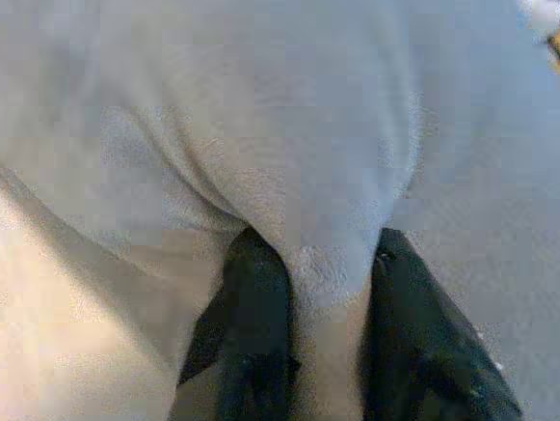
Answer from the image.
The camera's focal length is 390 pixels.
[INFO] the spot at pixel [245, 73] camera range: 3.0 inches
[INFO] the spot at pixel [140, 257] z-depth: 4.1 inches
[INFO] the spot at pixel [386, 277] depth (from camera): 2.6 inches
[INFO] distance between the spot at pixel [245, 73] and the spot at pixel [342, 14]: 0.9 inches
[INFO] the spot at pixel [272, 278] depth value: 2.7 inches
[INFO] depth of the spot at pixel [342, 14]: 3.1 inches
